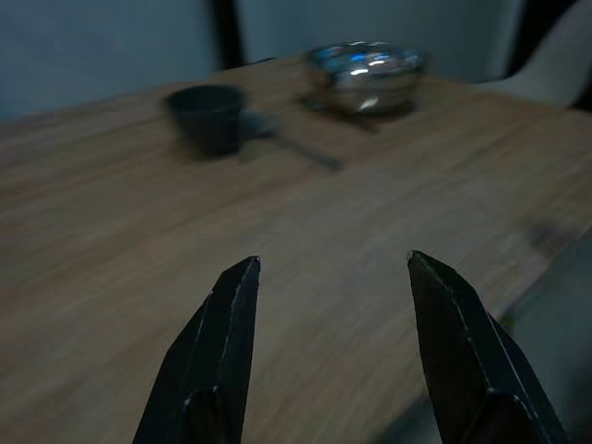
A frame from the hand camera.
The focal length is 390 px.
how much farther is point (588, 178) compared to point (253, 308)
(Unit: centimetres) Answer: 26.8 cm
Give an estimate of the distance between point (180, 204) and point (383, 364). (Unit: centimetres) Answer: 24.4 cm
Depth to point (180, 204), please. (Unit: centimetres) Answer: 37.7 cm
I'd like the distance from the camera to point (136, 288). (Unit: centimetres) Answer: 28.9 cm
Depth to point (383, 364), please. (Unit: centimetres) Answer: 22.4 cm
Can you tell if point (313, 215) is more than 65 cm away from the camera? Write 1 for yes and 0 for no. Answer: 0
At what distance from the camera does point (85, 250) appear, in centimetres? Answer: 33.2 cm
